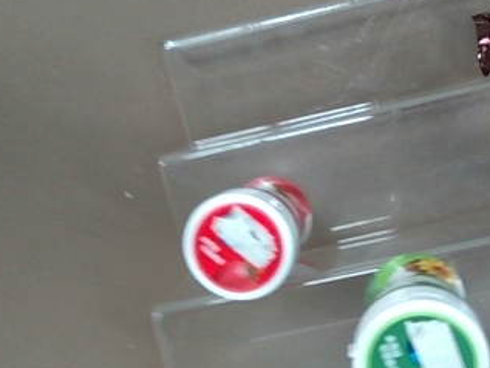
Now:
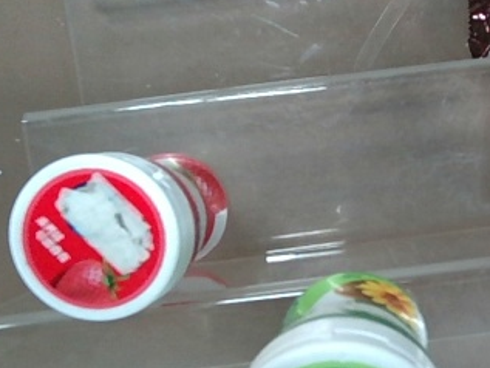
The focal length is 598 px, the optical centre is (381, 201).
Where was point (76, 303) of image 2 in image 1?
[231, 290]
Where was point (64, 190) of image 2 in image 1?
[215, 218]
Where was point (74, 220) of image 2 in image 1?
[225, 237]
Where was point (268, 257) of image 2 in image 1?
[341, 245]
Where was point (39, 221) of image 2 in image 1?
[202, 239]
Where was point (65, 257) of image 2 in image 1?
[222, 261]
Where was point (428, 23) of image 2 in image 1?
[447, 45]
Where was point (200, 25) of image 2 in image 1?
[267, 66]
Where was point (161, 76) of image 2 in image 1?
[242, 109]
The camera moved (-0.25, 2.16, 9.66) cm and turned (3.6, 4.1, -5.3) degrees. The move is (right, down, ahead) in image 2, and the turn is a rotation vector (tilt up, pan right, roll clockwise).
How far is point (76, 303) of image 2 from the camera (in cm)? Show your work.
Match in image 1: (231, 290)
Lens distortion: small
Without the rotation = (231, 290) rotated by (-3.6, -4.1, 5.3) degrees = (173, 314)
Disparity in x = 173 − 76 = 97 px
Pixels from centre = 173 − 381 = -208 px
Depth = (focal length × move right − pixels from centre × move ahead) ÷ disparity = (598 × (-0.25) − (-208) × 9.66) ÷ 97 = (-149.5 − (-2009.28)) ÷ 97 = 1859.78 ÷ 97 = 19.2 cm
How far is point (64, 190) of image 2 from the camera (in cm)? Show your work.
Match in image 1: (215, 218)
Lens distortion: small
Without the rotation = (215, 218) rotated by (-3.6, -4.1, 5.3) degrees = (165, 239)
Disparity in x = 165 − 64 = 101 px
Pixels from centre = 165 − 381 = -216 px
Depth = (focal length × move right − pixels from centre × move ahead) ÷ disparity = (598 × (-0.25) − (-216) × 9.66) ÷ 101 = (-149.5 − (-2086.56)) ÷ 101 = 1937.06 ÷ 101 = 19.2 cm
